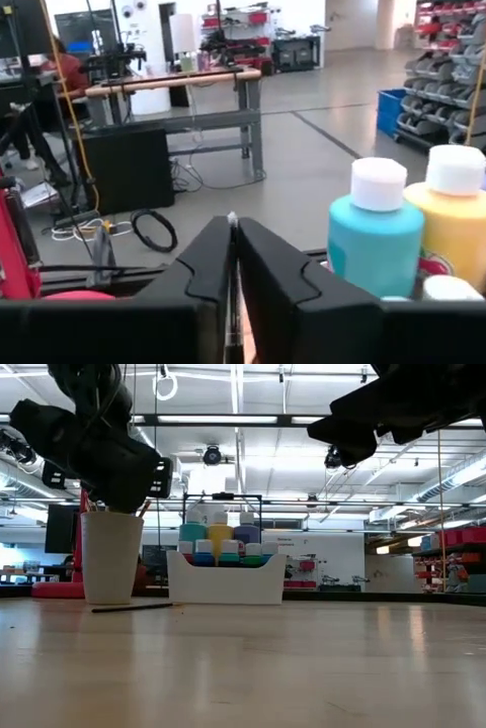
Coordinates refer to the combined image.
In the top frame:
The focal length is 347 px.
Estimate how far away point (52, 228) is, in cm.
230.1
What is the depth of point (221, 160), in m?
3.237
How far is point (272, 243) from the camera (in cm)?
8.3
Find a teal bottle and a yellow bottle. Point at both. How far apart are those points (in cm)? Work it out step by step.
Teal bottle: at (375, 243), depth ~ 18.2 cm
Yellow bottle: at (457, 231), depth ~ 19.0 cm
Offset in the image plane ~ 5.0 cm
Depth offset = 19.0 - 18.2 = 0.8 cm
Total distance = sqrt(offset in the image plane**2 + depth offset**2) = sqrt(5.0**2 + 0.8**2) = 5.1 cm
